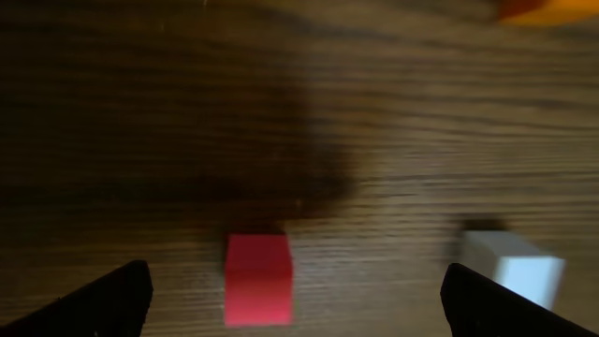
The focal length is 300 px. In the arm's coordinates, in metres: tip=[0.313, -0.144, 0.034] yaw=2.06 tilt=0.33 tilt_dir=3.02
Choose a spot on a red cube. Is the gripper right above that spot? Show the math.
Red cube: pixel (257, 279)
Where the gripper would land: (285, 247)
Offset right in the image: about -0.011 m
Offset up in the image: about -0.006 m
Image right, in the arm's axes = (cos(yaw), sin(yaw)) = (cos(2.06), sin(2.06)) = (-0.470, 0.883)
Image up, in the arm's axes = (-sin(yaw), cos(yaw)) = (-0.883, -0.470)
Move = offset right * image right + offset up * image up = -0.011 * (-0.470, 0.883) + (-0.006) * (-0.883, -0.470) = (0.010, -0.007) m
Target = tip + move = (0.313, -0.144) + (0.010, -0.007) = (0.323, -0.151) m
Length of the move = sqrt(0.010^2 + (-0.007)^2) = 0.012 m
Lined up (within 0.02 m)? 0.012 < 0.02, so yes
